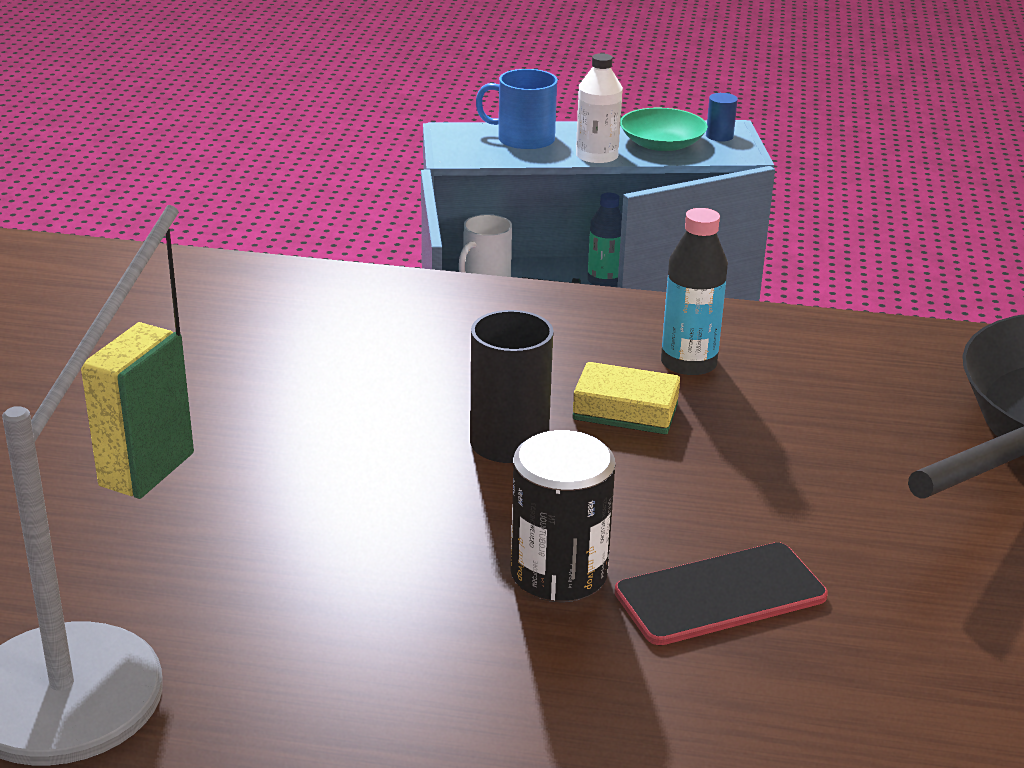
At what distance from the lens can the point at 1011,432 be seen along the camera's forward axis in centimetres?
129.3

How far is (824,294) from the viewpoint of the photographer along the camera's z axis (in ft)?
11.736

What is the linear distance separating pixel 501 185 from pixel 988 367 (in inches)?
48.63

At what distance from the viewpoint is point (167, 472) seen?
1126 millimetres

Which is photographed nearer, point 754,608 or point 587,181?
point 754,608

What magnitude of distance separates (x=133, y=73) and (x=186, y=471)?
3608 millimetres

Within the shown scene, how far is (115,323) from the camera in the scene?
4.951 feet

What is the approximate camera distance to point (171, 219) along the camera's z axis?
1.048 m

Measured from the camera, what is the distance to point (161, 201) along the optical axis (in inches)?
154.19

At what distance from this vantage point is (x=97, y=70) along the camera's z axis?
467.7 cm

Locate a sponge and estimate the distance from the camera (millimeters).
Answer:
(138, 409), 1073 millimeters

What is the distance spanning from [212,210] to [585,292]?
96.79 inches

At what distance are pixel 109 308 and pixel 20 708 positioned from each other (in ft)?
0.900

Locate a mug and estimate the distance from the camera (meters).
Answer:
(509,382), 1.281 meters

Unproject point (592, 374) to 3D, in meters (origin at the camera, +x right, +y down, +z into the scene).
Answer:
(0.071, -0.008, 1.391)

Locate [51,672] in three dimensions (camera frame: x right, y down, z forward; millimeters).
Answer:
(-308, 193, 1049)

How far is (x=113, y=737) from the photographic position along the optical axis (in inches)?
40.34

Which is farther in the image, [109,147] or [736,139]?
[109,147]
